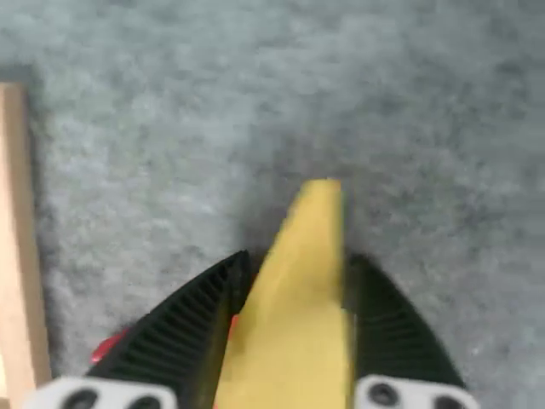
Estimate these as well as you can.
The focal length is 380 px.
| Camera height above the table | 107mm |
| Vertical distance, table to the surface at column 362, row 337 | 33mm |
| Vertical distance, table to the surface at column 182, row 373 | 43mm |
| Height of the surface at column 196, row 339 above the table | 33mm |
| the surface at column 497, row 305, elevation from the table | 0mm |
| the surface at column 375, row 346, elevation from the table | 36mm |
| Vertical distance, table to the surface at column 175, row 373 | 43mm |
